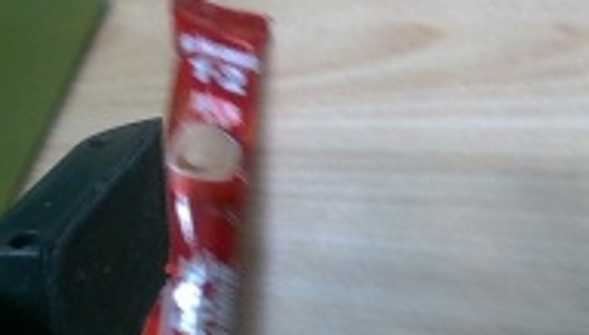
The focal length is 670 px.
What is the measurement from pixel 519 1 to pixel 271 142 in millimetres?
72

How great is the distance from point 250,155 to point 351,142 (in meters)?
0.02

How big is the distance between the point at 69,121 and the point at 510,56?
4.58 inches

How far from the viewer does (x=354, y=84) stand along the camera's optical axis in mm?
164

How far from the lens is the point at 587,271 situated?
4.92 inches

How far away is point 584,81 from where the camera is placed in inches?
5.75

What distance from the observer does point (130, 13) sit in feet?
0.66

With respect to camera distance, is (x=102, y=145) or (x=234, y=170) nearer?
(x=102, y=145)

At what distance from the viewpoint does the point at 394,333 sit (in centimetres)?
12.9

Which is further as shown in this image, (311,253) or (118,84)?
(118,84)

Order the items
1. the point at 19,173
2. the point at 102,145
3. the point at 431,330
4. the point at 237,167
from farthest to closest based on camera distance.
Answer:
the point at 19,173 > the point at 237,167 > the point at 431,330 > the point at 102,145

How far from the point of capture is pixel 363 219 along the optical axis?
0.14m

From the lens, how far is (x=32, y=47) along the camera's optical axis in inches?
6.84

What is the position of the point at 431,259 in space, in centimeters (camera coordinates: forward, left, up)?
(13.5, -2.8, -1.9)

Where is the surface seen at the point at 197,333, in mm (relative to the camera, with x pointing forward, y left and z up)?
(125, 17, -30)

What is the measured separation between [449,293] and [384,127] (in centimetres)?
4.3

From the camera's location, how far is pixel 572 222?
0.429 ft

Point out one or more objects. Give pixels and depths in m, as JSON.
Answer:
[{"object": "sachet", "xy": [207, 228], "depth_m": 0.136}]
